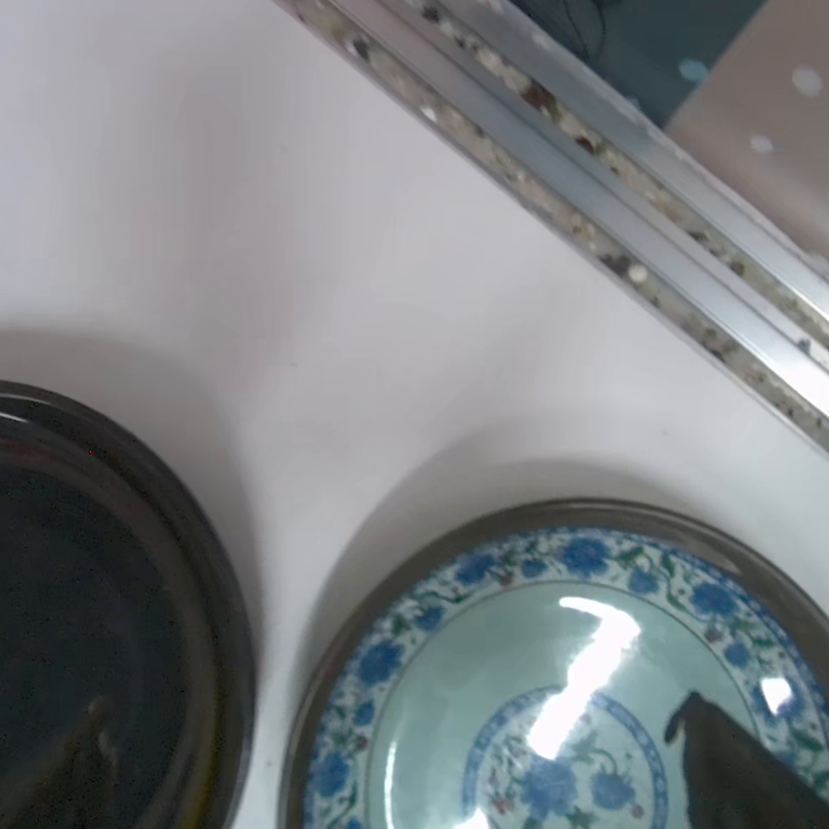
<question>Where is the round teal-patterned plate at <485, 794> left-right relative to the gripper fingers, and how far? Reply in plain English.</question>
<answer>The TCP must translate sideways to align with the round teal-patterned plate at <485, 794>, by 2.3 centimetres right.</answer>
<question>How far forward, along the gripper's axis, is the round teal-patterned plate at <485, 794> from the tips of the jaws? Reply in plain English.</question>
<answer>Looking down the gripper's axis, the fingertips are behind the round teal-patterned plate at <485, 794> by 3.3 centimetres.</answer>
